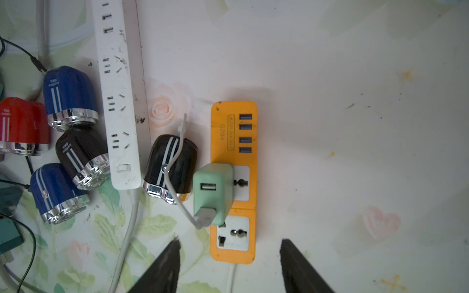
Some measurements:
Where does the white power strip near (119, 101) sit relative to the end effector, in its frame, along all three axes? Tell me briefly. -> The fingertips need to go 0.133m to the left, 0.052m up and 0.135m forward.
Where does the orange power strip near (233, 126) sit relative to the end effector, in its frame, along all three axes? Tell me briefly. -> The fingertips need to go 0.002m to the right, 0.034m up and 0.102m forward.
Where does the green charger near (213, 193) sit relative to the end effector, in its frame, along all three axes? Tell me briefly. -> The fingertips need to go 0.014m to the left, 0.006m up and 0.038m forward.
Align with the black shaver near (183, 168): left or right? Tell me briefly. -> Confirmed: left.
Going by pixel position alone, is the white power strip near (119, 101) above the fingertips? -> Yes.
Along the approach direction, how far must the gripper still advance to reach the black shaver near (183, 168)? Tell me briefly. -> 0.093m.
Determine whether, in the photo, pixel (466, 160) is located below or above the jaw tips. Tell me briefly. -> In the photo, pixel (466, 160) is above the jaw tips.
